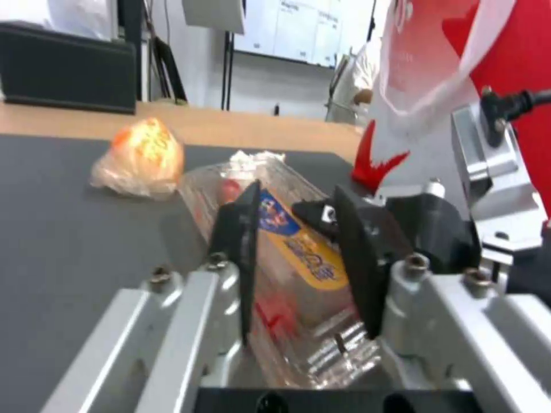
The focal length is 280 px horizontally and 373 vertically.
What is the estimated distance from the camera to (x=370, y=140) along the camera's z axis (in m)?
0.432

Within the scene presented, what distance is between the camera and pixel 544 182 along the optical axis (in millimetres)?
238

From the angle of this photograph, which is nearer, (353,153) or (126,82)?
(126,82)

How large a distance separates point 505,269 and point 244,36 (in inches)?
114.61

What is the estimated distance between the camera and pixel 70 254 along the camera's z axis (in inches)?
8.46

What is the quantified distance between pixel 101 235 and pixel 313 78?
3.343 meters

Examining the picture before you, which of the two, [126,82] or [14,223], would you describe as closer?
[14,223]

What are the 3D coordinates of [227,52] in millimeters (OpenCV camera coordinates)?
(-431, -1053, 2508)

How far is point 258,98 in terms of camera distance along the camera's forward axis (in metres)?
3.146

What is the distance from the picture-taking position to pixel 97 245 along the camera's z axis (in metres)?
0.228

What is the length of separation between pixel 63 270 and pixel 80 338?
0.191 ft

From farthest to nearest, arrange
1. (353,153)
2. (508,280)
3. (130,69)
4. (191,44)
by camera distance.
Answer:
(191,44)
(353,153)
(130,69)
(508,280)

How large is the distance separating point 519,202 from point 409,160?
22.9cm

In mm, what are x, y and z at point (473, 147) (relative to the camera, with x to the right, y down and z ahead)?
(117, -27, 163)

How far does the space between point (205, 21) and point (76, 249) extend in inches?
71.23

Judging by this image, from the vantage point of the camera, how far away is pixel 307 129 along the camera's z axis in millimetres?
719

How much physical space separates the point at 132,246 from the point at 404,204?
0.211 m

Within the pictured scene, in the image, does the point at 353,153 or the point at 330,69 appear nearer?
the point at 353,153

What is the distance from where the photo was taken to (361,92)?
2013mm

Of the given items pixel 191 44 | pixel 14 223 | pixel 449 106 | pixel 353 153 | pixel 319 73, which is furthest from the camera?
pixel 319 73

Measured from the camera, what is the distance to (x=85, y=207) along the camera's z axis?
0.871 ft

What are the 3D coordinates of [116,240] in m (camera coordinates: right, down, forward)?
(-0.135, 0.020, 0.238)

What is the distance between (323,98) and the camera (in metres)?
3.451
